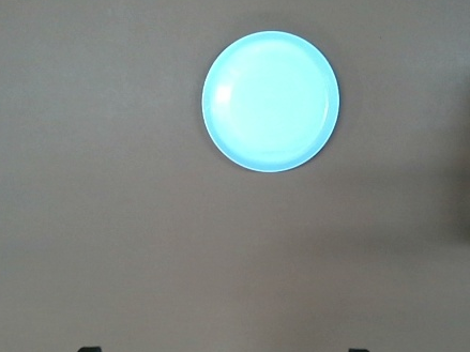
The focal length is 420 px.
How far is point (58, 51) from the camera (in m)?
0.574
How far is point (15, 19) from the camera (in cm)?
56.7
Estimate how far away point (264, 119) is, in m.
0.575
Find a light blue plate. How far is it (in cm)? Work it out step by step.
Location: (270, 93)
Opposite edges: (270, 31), (270, 171)
Span in the image = 171 - 31 = 140 px
Physical span ~ 18.5 cm
Distance from the camera = focal length * physical span / span in the image = 420 * 18.5 / 140 = 55.5 cm
